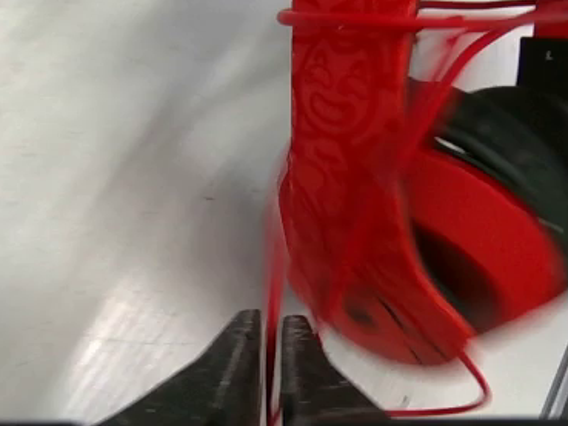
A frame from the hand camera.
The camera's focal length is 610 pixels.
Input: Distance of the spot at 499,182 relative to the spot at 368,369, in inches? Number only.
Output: 5.5
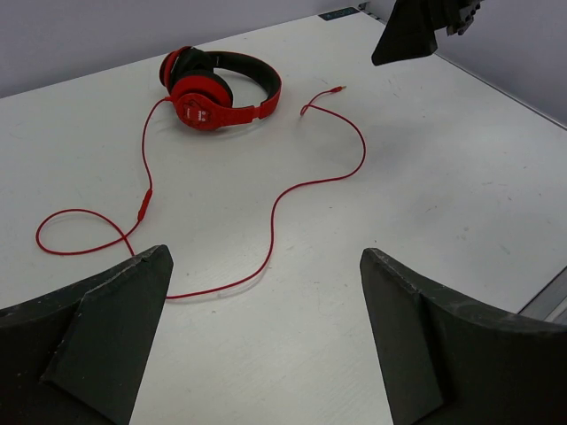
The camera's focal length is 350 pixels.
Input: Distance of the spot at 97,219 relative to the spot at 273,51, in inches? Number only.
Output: 18.8
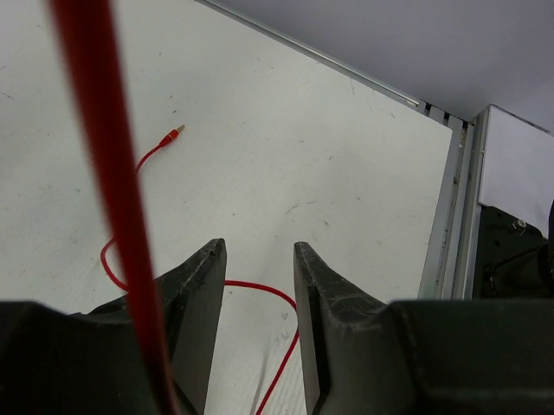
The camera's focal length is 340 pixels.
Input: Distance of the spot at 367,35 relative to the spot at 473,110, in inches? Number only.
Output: 7.6
